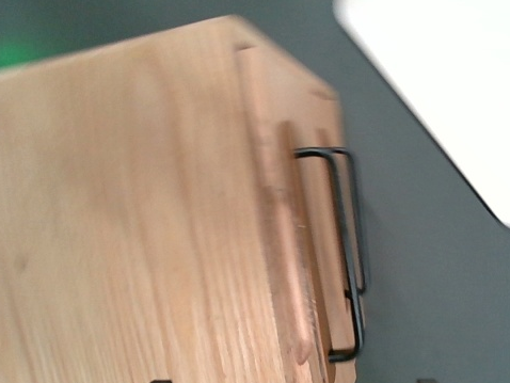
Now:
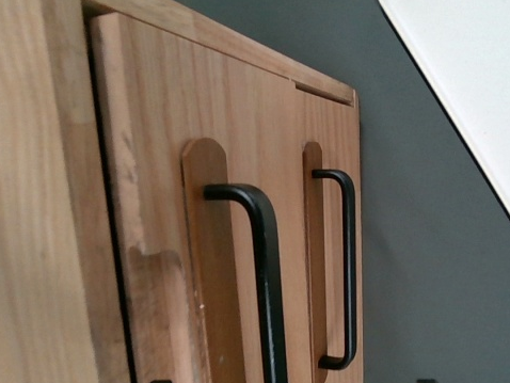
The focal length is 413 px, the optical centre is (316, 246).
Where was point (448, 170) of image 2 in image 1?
[403, 143]
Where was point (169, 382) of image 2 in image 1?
on the gripper
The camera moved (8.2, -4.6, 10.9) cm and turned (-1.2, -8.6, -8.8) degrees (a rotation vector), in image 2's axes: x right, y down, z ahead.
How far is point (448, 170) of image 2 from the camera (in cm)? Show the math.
In image 1: (403, 143)
Lens distortion: small
Corrected for the turn = (403, 143) rotated by (1.2, 8.6, 8.8) degrees = (487, 149)
Shift in x = 487 − 448 = 39 px
Pixels from centre = 487 − 316 = 171 px
Depth = (focal length × move right − pixels from centre × move ahead) ÷ shift = (413 × 8.2 − 171 × 10.9) ÷ 39 = (3386.6 − 1863.9) ÷ 39 = 1522.7 ÷ 39 = 39.0 cm
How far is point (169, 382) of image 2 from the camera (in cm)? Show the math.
In image 1: it moves with the camera, so can't triangulate
Depth ≈ 13.8 cm
